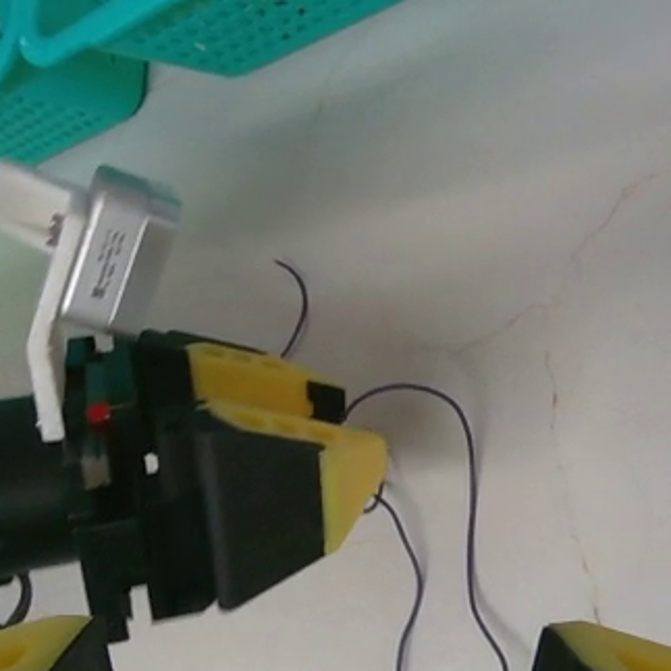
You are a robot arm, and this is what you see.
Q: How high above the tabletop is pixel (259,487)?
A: 9.9 cm.
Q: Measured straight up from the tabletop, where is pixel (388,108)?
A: 0.0 cm.
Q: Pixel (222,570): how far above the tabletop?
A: 9.8 cm.
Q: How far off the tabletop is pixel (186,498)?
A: 11.3 cm.
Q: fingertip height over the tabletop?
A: 19.1 cm.
